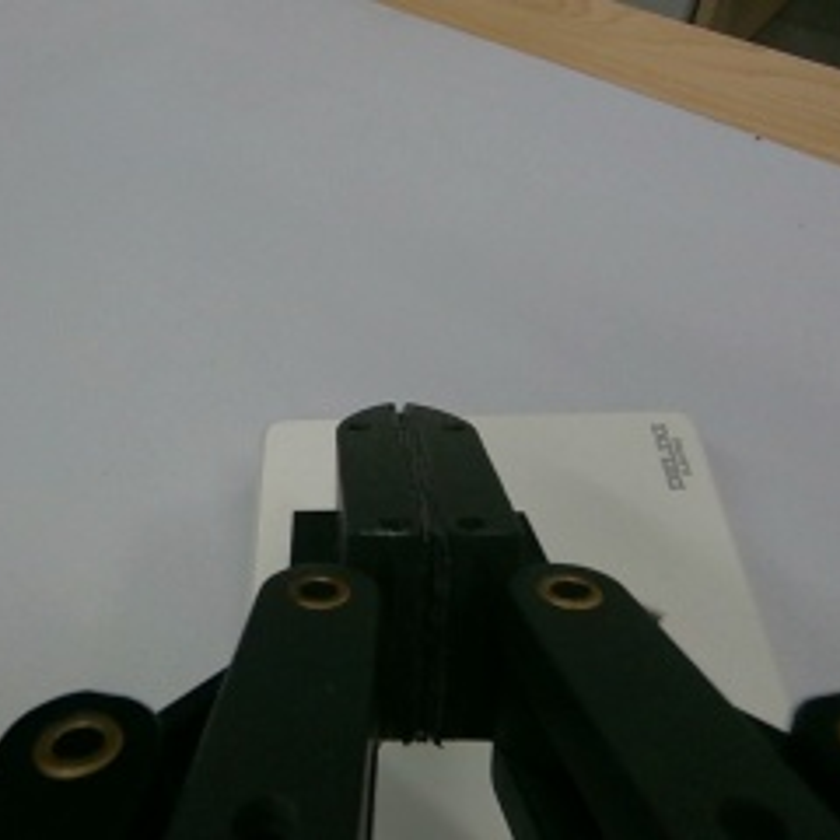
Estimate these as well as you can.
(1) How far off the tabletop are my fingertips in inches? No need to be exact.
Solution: 2 inches
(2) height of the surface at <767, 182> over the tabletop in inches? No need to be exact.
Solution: 0 inches
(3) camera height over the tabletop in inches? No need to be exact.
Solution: 6 inches
